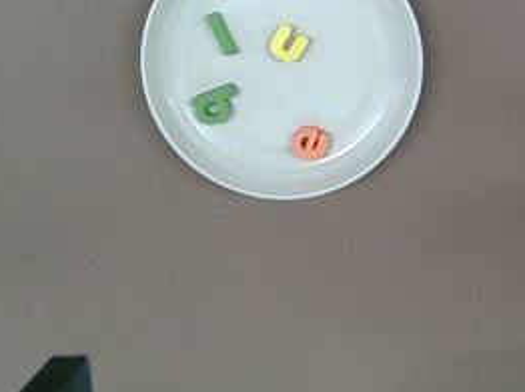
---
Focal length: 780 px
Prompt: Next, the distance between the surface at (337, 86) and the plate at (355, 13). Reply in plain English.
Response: A string stretched from the surface at (337, 86) to the plate at (355, 13) would measure 5.7 centimetres.

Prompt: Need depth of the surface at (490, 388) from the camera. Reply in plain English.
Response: From where the picture was taken, the surface at (490, 388) is about 64.0 centimetres away.

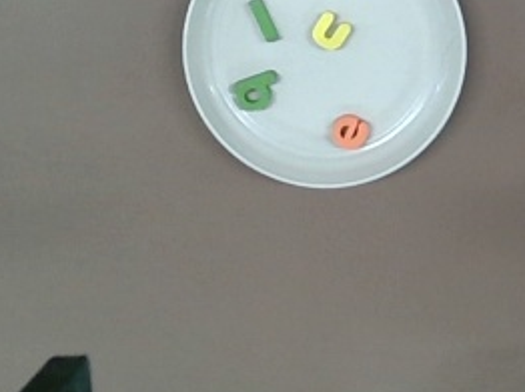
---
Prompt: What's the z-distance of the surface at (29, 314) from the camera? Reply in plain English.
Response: From the look of it, the surface at (29, 314) is 66.8 centimetres from the camera.

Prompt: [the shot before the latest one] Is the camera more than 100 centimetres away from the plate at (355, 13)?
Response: No.

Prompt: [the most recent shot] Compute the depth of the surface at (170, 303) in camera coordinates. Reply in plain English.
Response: The camera depth at the surface at (170, 303) is 64.8 centimetres.

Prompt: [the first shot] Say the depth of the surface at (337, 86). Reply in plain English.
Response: The picture puts the surface at (337, 86) at a depth of 56.8 centimetres.

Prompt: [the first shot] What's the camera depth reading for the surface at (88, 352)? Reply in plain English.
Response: The camera sees the surface at (88, 352) at a depth of 66.6 centimetres.

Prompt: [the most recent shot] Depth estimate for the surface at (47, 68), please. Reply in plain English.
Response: Measured from the camera, the surface at (47, 68) is 59.4 centimetres away.

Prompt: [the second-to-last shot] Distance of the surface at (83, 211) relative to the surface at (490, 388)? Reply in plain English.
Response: The actual distance between the surface at (490, 388) and the surface at (83, 211) is close to 35.5 centimetres.

